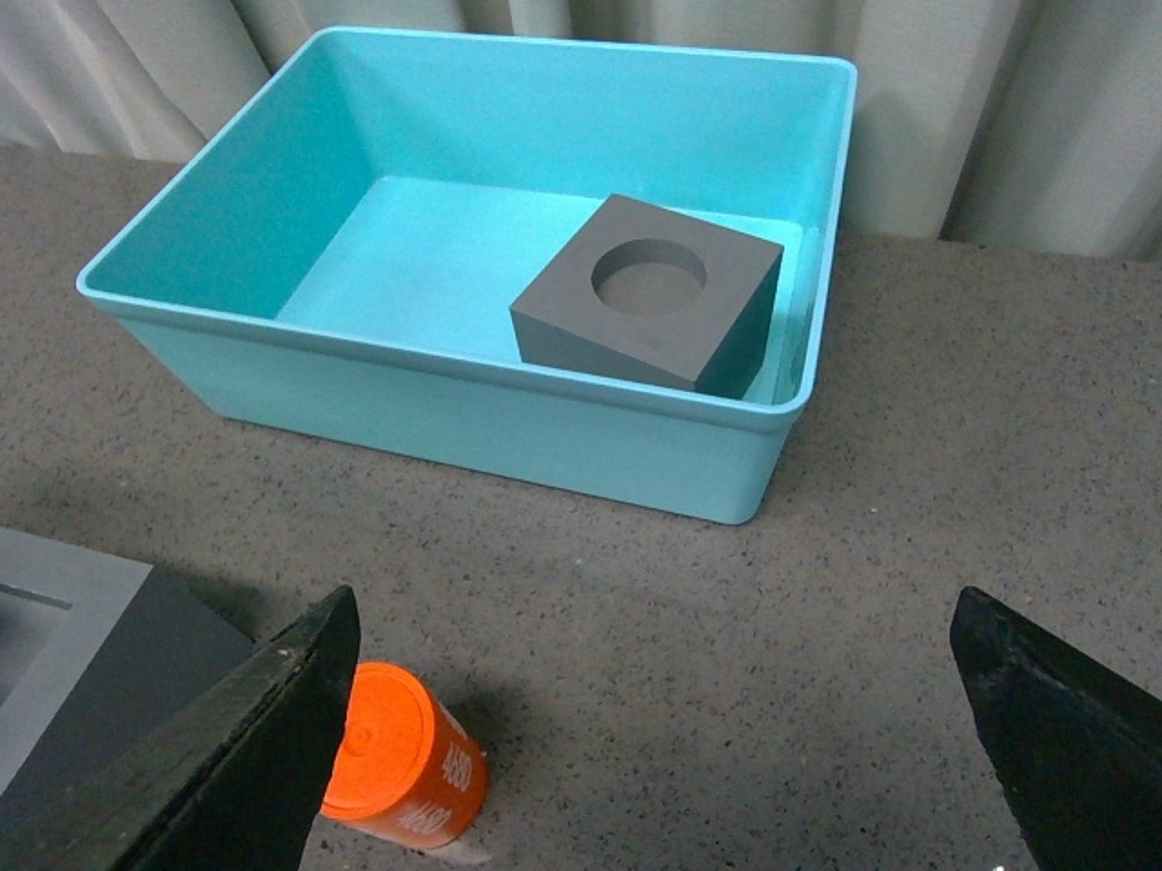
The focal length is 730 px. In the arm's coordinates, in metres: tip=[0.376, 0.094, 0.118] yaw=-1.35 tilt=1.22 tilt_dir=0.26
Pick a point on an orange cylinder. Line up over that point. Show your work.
Orange cylinder: pixel (403, 759)
Where the gripper would land: (664, 870)
Offset right in the picture ≈ -0.072 m
Offset up in the picture ≈ 0.015 m
Picture right, in the arm's axes = (cos(yaw), sin(yaw)) = (cos(-1.35), sin(-1.35)) = (0.219, -0.976)
Picture up, in the arm's axes = (-sin(yaw), cos(yaw)) = (0.976, 0.219)
Move = offset right × picture right + offset up × picture up = -0.072 × (0.219, -0.976) + 0.015 × (0.976, 0.219) = (-0.001, 0.074) m
New position = tip + move = (0.376, 0.094) + (-0.001, 0.074) = (0.375, 0.168) m
Length of the move = √((-0.001)² + 0.074²) = 0.074 m
Lined up already (within 0.02 m)? 0.074 ≥ 0.02, so no
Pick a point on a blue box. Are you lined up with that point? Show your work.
Blue box: pixel (456, 414)
Where the gripper would land: (664, 870)
Offset right in the picture ≈ -0.077 m
Offset up in the picture ≈ 0.161 m
Picture right, in the arm's axes = (cos(yaw), sin(yaw)) = (cos(-1.35), sin(-1.35)) = (0.219, -0.976)
Picture up, in the arm's axes = (-sin(yaw), cos(yaw)) = (0.976, 0.219)
Move = offset right × picture right + offset up × picture up = -0.077 × (0.219, -0.976) + 0.161 × (0.976, 0.219) = (0.140, 0.110) m
New position = tip + move = (0.376, 0.094) + (0.140, 0.110) = (0.516, 0.204) m
Length of the move = √(0.140² + 0.110²) = 0.178 m
Lined up (within 0.02 m)? 0.178 ≥ 0.02, so no
